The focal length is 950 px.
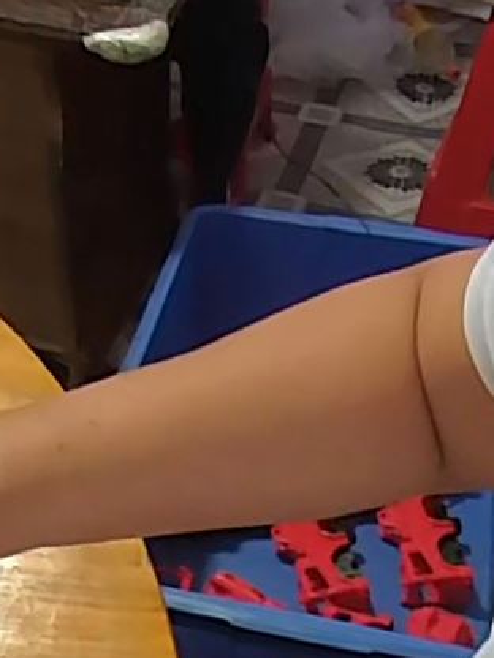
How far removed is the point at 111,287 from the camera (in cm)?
162.7

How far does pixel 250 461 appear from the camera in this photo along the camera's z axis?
32.3 cm

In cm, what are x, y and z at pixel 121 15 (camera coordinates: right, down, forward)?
(-13.4, -33.0, 102.0)

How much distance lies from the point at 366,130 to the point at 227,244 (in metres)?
1.159

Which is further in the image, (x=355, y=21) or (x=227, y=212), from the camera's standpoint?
(x=355, y=21)

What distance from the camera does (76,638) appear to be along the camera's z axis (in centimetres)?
42.0

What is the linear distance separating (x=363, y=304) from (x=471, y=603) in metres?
0.970

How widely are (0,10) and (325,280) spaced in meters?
0.506

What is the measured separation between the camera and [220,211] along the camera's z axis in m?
1.269

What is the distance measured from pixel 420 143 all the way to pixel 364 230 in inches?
41.25

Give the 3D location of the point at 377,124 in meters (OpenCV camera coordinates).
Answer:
(0.313, -0.492, 2.357)

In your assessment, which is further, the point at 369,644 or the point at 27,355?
the point at 369,644

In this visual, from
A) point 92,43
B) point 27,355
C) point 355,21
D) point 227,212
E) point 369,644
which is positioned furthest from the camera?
point 355,21

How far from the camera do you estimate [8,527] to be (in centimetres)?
26.6

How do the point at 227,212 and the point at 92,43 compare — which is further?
the point at 227,212

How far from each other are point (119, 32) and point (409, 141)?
4.436 feet

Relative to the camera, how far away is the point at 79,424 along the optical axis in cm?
28.7

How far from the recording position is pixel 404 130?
237.1 centimetres

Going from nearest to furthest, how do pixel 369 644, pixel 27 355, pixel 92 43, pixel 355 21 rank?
pixel 27 355 → pixel 369 644 → pixel 92 43 → pixel 355 21

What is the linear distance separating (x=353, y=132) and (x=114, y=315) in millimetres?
894

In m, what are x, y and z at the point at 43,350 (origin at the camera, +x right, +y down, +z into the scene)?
(-0.318, 0.034, 1.473)

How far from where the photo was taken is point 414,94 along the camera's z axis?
7.922 feet

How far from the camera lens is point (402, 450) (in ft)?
1.157
